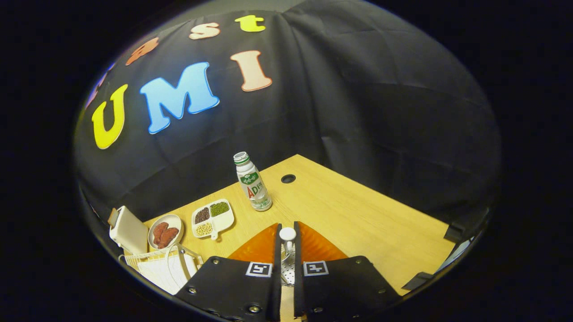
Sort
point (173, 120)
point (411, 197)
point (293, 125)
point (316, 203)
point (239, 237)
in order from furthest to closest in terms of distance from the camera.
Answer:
point (293, 125), point (411, 197), point (173, 120), point (316, 203), point (239, 237)

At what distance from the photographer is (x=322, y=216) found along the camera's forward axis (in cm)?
35.4

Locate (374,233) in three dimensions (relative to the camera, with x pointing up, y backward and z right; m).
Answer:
(-0.172, -0.260, 0.190)

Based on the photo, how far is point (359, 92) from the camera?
21.51 inches

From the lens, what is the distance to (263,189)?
385 millimetres

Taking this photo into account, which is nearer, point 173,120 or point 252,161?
point 173,120

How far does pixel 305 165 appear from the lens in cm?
64.8

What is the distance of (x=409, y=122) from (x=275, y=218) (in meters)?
0.648

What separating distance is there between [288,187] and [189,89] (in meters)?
0.659

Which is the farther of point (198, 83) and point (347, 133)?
point (347, 133)

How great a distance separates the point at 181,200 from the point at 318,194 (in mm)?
647

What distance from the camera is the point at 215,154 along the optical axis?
24.57 inches

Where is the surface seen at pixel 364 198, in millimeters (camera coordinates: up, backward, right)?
(-105, -372, 212)

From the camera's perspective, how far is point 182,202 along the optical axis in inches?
22.43

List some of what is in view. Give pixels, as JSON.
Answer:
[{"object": "orange plate", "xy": [313, 248]}, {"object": "slotted metal spoon", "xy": [287, 264]}, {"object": "white dish rack", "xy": [165, 268]}]

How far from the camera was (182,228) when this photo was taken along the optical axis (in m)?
0.346

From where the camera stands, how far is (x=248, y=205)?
1.498 feet

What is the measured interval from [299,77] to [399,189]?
888mm
